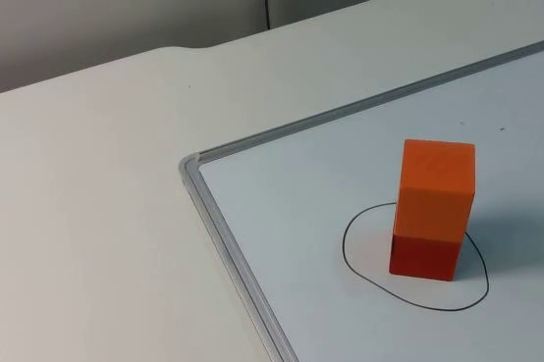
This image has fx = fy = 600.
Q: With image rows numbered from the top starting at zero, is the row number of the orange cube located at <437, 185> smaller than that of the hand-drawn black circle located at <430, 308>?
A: Yes.
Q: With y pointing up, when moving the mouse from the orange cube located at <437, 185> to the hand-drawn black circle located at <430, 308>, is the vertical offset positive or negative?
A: Negative.
